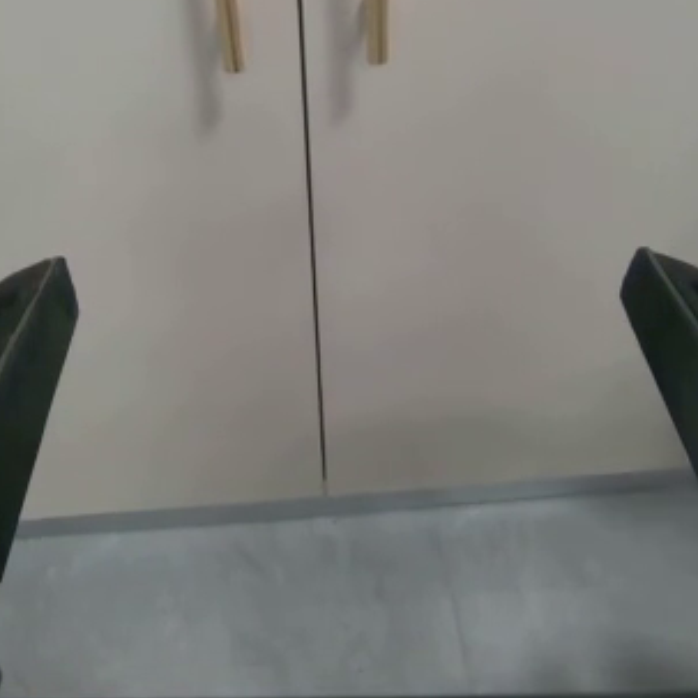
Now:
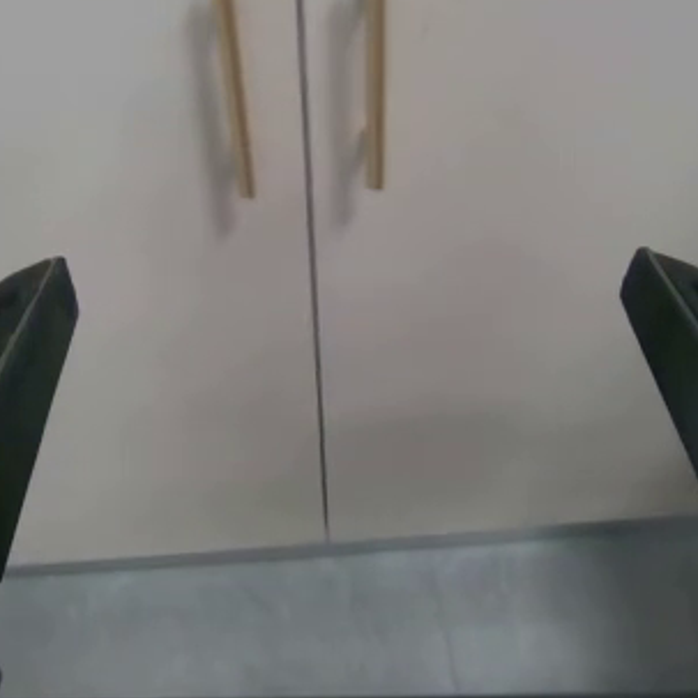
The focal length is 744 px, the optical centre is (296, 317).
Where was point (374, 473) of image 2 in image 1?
[375, 419]
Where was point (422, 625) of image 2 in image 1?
[427, 588]
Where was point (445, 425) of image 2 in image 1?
[452, 363]
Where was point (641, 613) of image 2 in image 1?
[660, 576]
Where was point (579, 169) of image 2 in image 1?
[600, 59]
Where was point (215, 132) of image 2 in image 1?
[199, 8]
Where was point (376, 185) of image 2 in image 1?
[378, 70]
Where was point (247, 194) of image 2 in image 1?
[234, 77]
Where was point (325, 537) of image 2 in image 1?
[323, 493]
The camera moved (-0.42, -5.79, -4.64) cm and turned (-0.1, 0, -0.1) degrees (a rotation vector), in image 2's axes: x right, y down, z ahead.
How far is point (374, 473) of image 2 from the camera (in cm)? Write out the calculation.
In image 1: (375, 419)
Lens distortion: small
Corrected for the turn = (375, 419) rotated by (0.1, 0, 0.1) degrees = (375, 418)
Disparity in y = 418 - 473 = -55 px
Pixels from centre = 418 - 317 = 101 px
Depth = (focal length × move down - pixels from centre × move ahead) / disparity = (744 × (-5.79) - 101 × (-4.64)) / (-55) = (-4307.76 - (-468.64)) / (-55) = -3839.12 / (-55) = 69.8 cm
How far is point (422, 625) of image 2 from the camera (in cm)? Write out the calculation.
In image 1: (427, 588)
Lens distortion: small
Corrected for the turn = (427, 588) rotated by (0.1, 0, 0.1) degrees = (426, 587)
Disparity in y = 587 - 625 = -38 px
Pixels from centre = 587 - 317 = 270 px
Depth = (focal length × move down - pixels from centre × move ahead) / disparity = (744 × (-5.79) - 270 × (-4.64)) / (-38) = (-4307.76 - (-1252.8)) / (-38) = -3054.96 / (-38) = 80.4 cm
